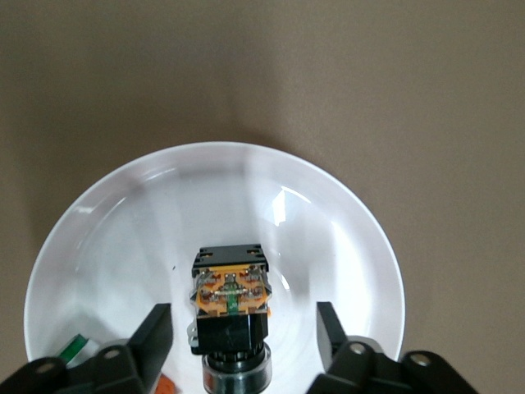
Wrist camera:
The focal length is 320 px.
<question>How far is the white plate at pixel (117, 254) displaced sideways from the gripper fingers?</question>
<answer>2.5 inches to the left</answer>
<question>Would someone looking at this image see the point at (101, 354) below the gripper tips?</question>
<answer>yes</answer>
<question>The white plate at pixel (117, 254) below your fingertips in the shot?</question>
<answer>no</answer>
